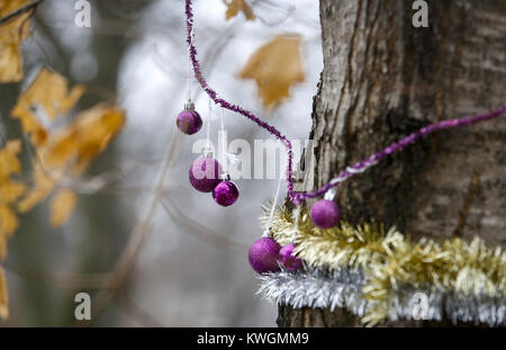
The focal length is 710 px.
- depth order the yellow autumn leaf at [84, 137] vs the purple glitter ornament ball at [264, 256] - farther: yellow autumn leaf
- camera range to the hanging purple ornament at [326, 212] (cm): 66
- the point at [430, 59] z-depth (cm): 67
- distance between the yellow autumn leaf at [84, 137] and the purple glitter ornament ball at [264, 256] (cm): 44
